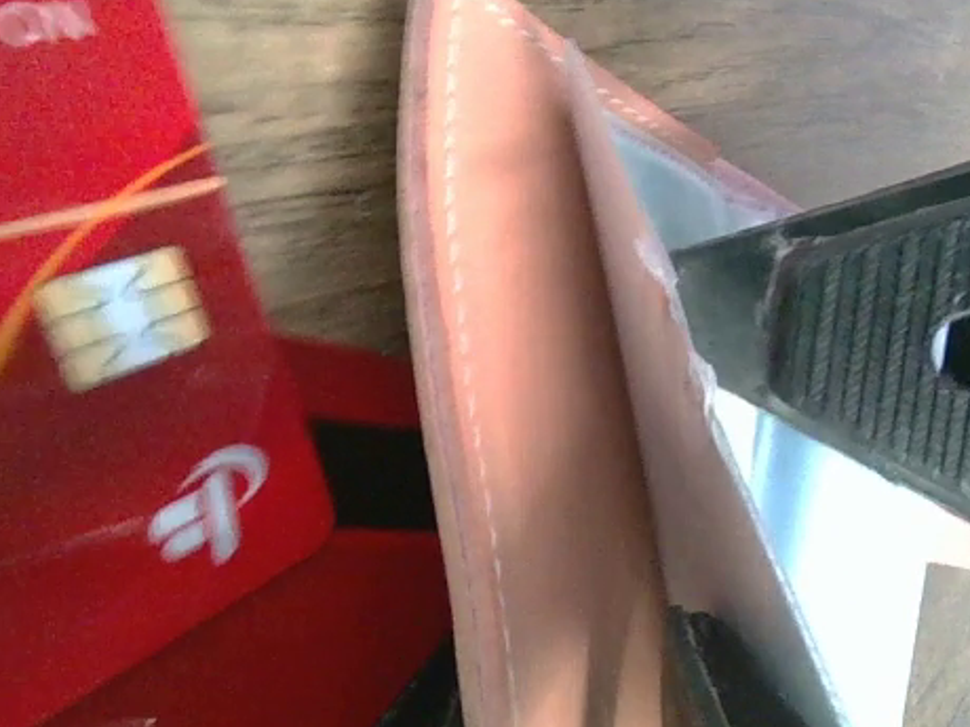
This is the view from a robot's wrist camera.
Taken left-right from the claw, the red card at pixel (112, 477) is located 0.038 m to the left.
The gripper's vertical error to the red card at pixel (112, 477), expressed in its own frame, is 0.035 m up.
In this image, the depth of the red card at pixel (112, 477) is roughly 0.066 m.
